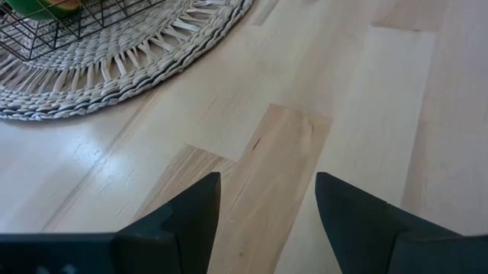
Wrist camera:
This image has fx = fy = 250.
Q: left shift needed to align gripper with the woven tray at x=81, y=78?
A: Yes.
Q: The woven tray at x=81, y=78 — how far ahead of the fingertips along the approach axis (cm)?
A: 12.9
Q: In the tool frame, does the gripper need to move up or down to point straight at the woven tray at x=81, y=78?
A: up
